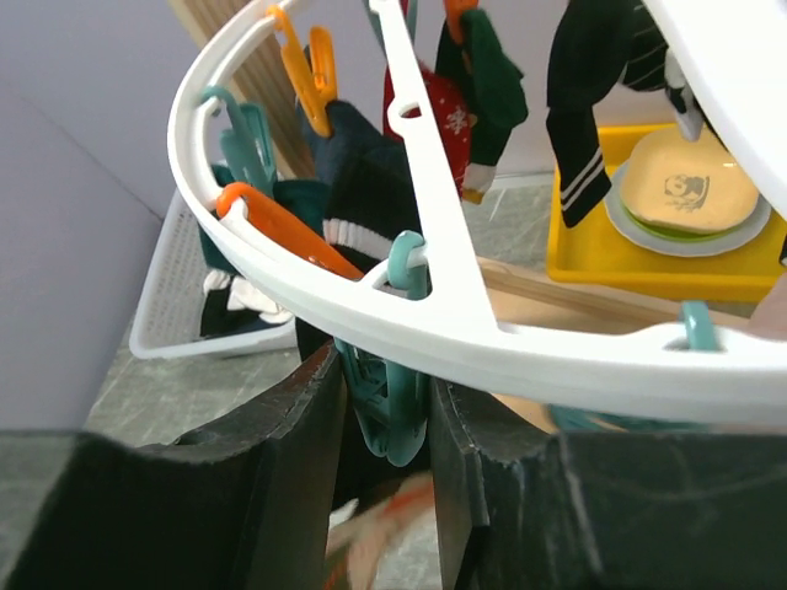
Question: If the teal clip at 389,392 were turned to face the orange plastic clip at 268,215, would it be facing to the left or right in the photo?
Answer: left

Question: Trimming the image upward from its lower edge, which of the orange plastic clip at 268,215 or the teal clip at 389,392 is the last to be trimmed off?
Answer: the orange plastic clip

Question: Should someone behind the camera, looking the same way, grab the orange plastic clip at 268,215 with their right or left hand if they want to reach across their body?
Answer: right

